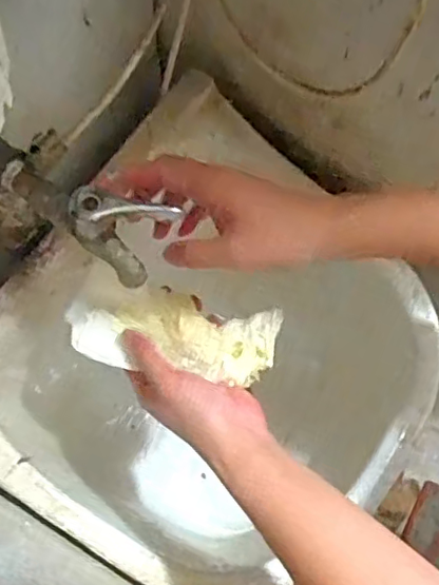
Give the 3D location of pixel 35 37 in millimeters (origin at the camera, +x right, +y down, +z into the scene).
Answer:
(-150, -205, 515)

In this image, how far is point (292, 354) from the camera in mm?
811

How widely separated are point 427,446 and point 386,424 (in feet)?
1.09

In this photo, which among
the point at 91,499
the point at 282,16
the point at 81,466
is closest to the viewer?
the point at 282,16

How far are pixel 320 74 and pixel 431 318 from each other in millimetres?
256

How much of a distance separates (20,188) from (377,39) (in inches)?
11.20

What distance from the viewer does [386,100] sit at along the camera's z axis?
52.7cm

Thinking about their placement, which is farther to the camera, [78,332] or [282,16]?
[282,16]

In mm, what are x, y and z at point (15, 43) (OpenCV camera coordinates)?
(-165, -199, 511)

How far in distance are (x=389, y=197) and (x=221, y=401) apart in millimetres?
176

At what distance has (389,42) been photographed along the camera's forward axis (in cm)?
48.3

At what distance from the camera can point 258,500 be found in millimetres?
399

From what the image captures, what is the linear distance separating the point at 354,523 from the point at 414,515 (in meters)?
0.72

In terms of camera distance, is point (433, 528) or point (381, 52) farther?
point (433, 528)

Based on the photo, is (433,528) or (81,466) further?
(433,528)

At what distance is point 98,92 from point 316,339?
0.42m

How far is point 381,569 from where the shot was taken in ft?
1.15

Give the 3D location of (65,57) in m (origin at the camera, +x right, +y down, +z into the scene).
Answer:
(-0.129, -0.196, 0.532)

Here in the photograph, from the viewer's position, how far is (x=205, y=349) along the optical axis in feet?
1.59

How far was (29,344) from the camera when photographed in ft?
1.88

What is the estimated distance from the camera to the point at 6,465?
1.763ft

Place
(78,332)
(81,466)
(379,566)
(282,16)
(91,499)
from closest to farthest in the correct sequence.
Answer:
(379,566) → (78,332) → (282,16) → (91,499) → (81,466)

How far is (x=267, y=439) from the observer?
43.0 cm
